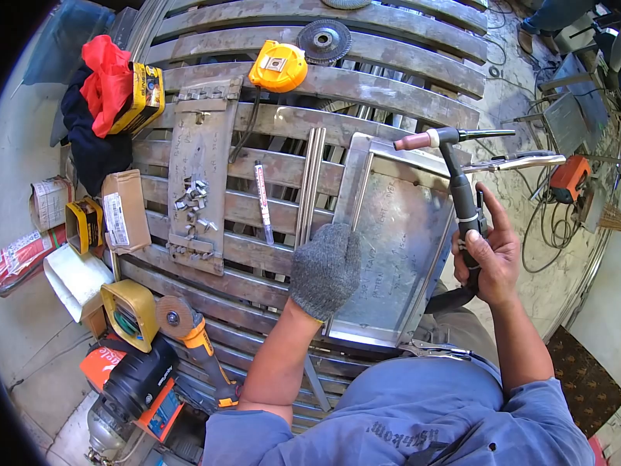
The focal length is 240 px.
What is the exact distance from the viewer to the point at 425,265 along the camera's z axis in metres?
0.369

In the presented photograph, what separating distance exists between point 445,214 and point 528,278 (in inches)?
63.15

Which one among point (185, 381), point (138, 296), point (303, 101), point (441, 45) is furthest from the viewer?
point (303, 101)

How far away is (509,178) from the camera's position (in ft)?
3.354

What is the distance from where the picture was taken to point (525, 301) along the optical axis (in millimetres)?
1201

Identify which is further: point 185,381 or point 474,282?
point 185,381

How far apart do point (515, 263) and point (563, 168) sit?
57.44 inches

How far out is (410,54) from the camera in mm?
271

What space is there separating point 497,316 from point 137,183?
69.1 cm

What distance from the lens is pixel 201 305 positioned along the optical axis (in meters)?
0.479

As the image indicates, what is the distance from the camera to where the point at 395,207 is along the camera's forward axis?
1.137 feet

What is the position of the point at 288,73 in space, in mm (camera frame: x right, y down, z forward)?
(-38, -223, 281)

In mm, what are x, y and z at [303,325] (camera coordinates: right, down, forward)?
(-12, 132, 328)

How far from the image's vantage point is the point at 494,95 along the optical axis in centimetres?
88.1

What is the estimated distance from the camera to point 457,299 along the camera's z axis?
31.2 cm

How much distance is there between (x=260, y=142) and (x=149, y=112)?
910 millimetres

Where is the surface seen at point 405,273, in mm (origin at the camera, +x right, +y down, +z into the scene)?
(158, 67, 373)

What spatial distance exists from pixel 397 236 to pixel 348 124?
188 mm

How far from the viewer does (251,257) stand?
0.416 meters

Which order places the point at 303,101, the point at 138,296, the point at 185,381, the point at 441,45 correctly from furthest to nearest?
the point at 303,101
the point at 185,381
the point at 138,296
the point at 441,45

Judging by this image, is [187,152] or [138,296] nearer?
[187,152]

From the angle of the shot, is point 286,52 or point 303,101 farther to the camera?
point 303,101

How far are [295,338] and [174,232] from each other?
1.035ft
